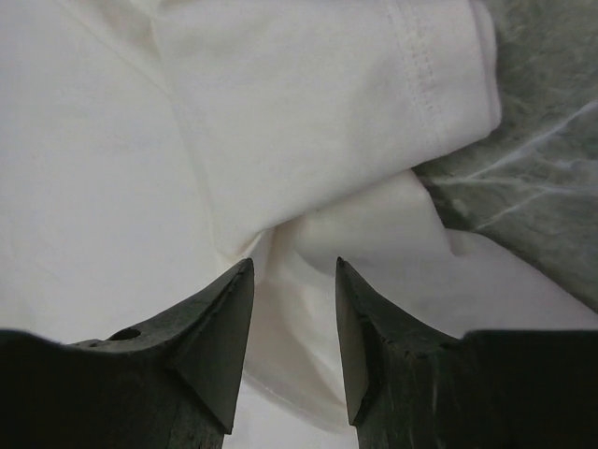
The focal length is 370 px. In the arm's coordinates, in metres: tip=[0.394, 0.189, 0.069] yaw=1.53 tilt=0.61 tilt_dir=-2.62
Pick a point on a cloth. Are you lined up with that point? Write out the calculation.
Cloth: at (159, 139)
Where the gripper would land if lowered straight down: (307, 251)
Error right in the picture ≈ -0.099 m
Error up in the picture ≈ 0.041 m
Picture right, in the arm's axes = (cos(yaw), sin(yaw)) = (cos(1.53), sin(1.53)) = (0.041, 0.999)
Picture up, in the arm's axes = (-sin(yaw), cos(yaw)) = (-0.999, 0.041)
Move = error right * picture right + error up * picture up = -0.099 * (0.041, 0.999) + 0.041 * (-0.999, 0.041) = (-0.045, -0.097) m
Goal = tip + move = (0.394, 0.189) + (-0.045, -0.097) = (0.349, 0.092) m
Distance to move = sqrt((-0.045)^2 + (-0.097)^2) = 0.107 m
Lined up (within 0.02 m)? 0.107 >= 0.02, so no
